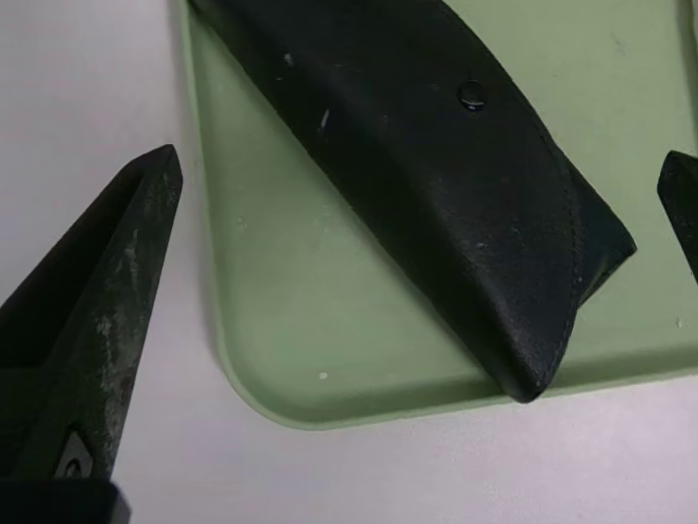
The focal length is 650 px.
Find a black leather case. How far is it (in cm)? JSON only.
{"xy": [392, 92], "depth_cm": 20.0}
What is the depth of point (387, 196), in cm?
20.2
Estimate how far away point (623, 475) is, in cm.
24.1
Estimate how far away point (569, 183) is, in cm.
21.2
